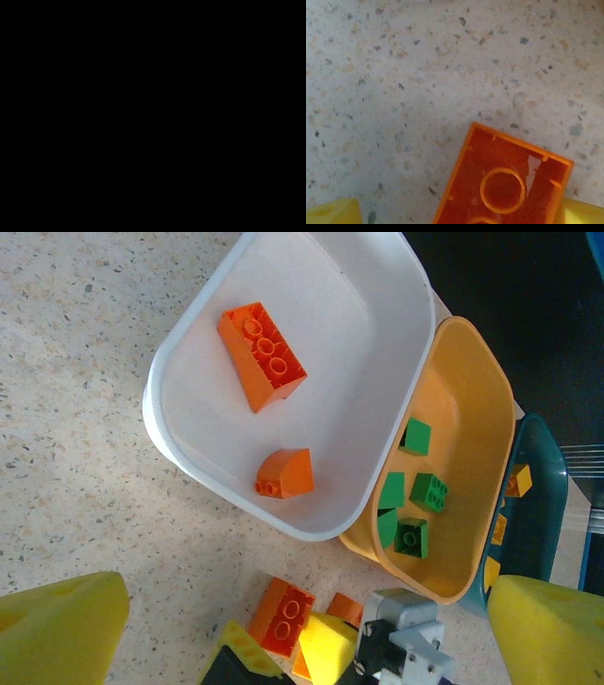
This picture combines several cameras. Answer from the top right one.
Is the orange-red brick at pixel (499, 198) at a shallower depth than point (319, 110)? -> yes
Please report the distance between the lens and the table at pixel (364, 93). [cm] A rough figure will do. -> ~11 centimetres
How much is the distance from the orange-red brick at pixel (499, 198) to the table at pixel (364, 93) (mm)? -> ~67 millimetres
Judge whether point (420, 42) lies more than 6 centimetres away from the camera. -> yes
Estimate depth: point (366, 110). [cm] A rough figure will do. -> ~11 centimetres
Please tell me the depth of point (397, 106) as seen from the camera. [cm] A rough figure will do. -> ~11 centimetres
